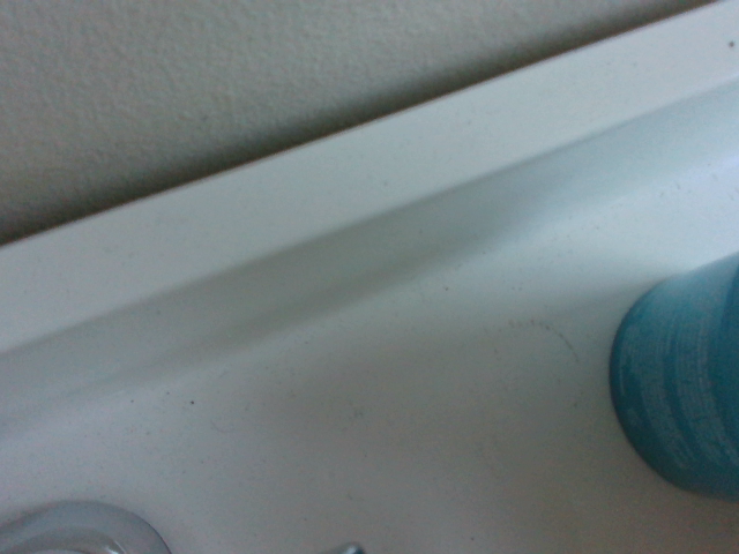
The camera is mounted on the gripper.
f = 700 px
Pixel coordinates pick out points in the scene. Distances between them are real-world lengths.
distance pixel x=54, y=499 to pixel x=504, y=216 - 15.8 cm
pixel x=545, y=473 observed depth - 20.9 cm
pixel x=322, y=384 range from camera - 21.2 cm
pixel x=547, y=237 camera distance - 22.8 cm
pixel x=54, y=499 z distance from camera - 19.9 cm
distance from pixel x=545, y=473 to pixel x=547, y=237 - 7.4 cm
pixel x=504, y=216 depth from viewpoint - 22.6 cm
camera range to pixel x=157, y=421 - 20.6 cm
